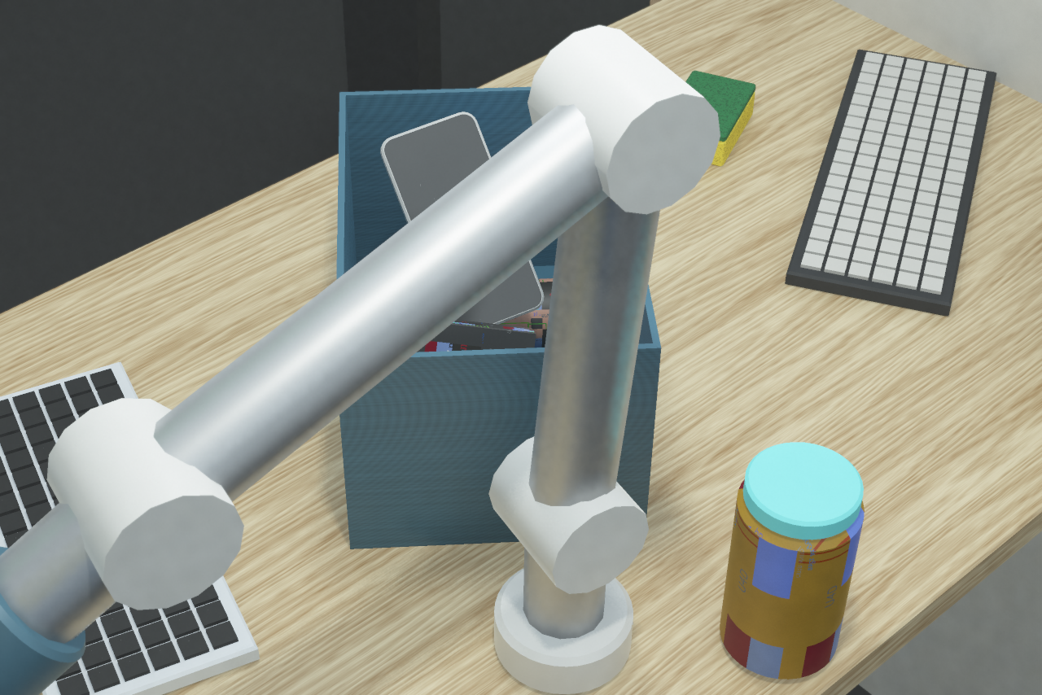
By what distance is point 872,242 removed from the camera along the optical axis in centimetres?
139.2

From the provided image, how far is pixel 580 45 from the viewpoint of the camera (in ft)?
2.77

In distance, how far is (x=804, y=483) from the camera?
1008mm

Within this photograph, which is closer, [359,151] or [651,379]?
[651,379]

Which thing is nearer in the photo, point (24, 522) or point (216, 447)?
point (216, 447)

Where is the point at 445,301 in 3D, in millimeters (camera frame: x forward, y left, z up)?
(803, 35, 22)

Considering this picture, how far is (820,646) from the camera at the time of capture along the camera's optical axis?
105.9 centimetres

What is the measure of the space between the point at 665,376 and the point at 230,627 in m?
0.39

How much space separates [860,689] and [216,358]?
3.932 ft

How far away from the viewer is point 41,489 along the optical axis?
1.17 meters

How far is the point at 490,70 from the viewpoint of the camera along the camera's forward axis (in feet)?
10.85

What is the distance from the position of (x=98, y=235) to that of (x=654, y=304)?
69.08 inches

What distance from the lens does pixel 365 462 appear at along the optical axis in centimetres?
110.5

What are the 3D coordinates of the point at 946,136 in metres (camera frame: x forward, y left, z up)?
(1.509, -0.374, 0.186)

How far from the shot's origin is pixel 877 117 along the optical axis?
153.0cm

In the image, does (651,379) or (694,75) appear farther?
(694,75)

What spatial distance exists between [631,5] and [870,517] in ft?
8.06
